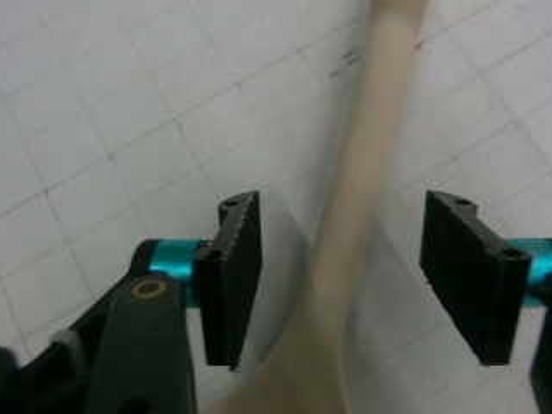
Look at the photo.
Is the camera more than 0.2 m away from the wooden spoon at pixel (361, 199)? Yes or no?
No.

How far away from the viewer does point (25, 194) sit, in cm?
Approx. 13.0 cm.

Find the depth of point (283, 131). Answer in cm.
Approx. 12.1 cm.

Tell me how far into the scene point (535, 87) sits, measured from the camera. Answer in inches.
Approx. 4.5 in.

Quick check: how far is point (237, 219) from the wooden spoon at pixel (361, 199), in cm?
Approx. 4.8 cm.

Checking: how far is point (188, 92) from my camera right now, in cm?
Approx. 12.8 cm.

